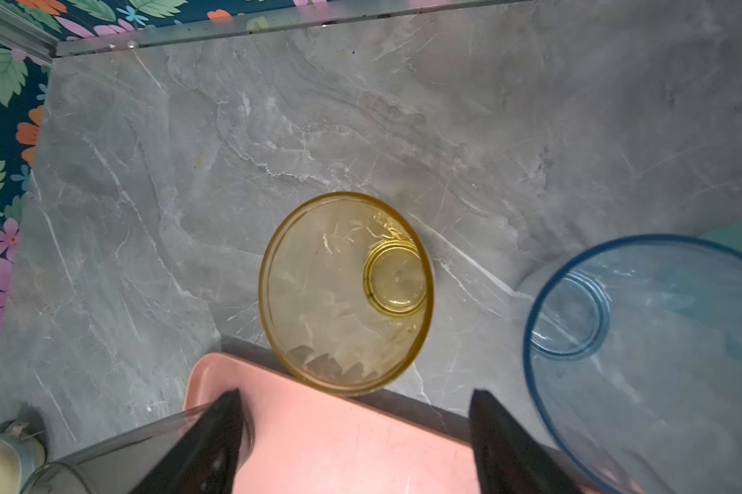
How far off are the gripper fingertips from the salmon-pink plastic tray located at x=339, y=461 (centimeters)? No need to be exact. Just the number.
22
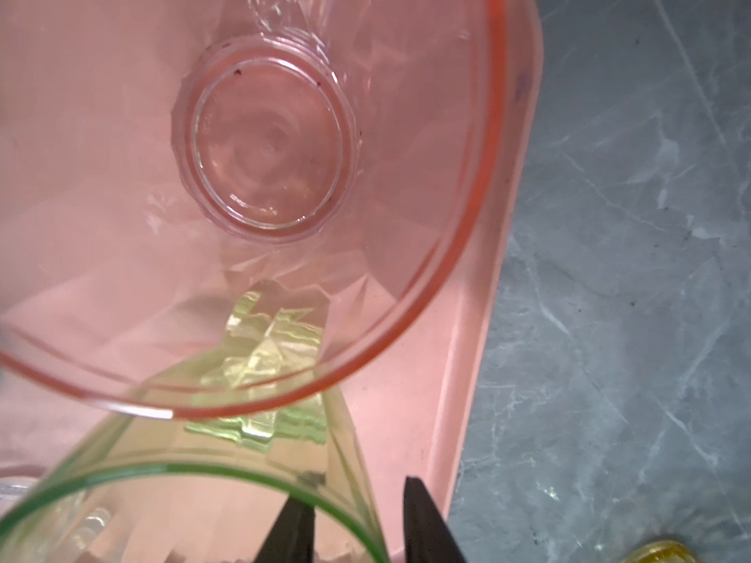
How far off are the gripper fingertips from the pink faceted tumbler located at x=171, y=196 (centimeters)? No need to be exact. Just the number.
11
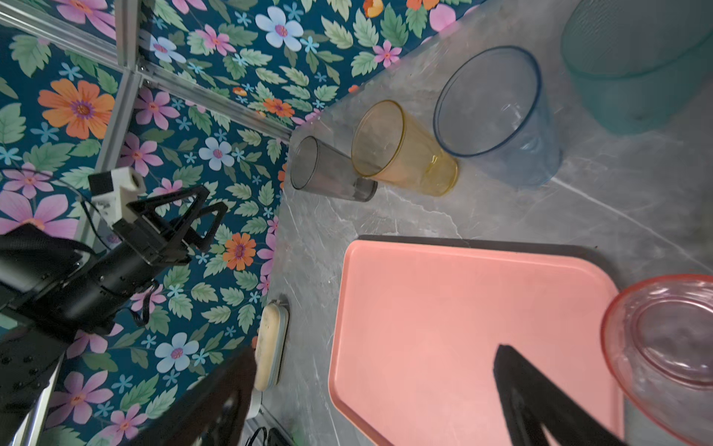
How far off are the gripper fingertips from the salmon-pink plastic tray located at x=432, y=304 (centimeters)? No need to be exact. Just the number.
27
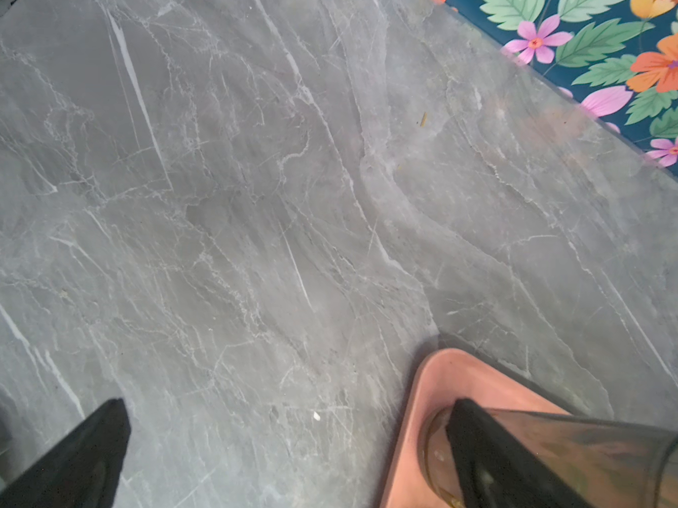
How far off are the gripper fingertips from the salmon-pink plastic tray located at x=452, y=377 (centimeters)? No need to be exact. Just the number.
22
